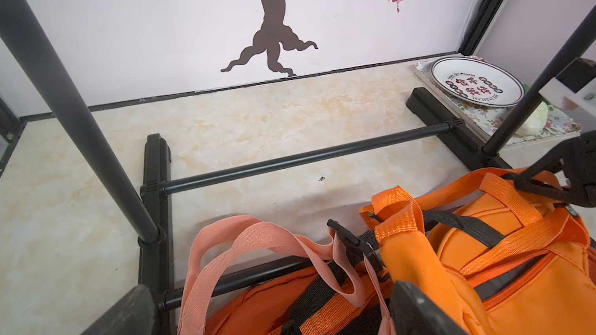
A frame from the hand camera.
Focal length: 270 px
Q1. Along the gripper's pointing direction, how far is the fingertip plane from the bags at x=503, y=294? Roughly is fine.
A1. Roughly 5 in ahead of the tips.

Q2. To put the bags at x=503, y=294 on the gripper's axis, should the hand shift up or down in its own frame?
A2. You'd move down.

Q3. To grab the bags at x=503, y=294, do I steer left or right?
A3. Hmm, right.

